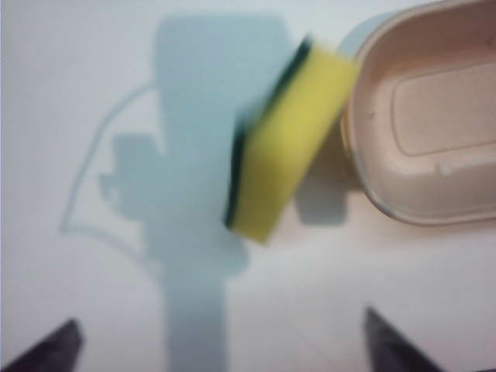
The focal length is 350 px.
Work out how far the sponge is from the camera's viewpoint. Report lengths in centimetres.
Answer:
13.7 centimetres.
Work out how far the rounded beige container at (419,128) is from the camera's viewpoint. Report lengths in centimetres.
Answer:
22.9 centimetres.
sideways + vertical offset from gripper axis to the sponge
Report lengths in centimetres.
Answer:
1.7 centimetres to the right, 2.7 centimetres up.
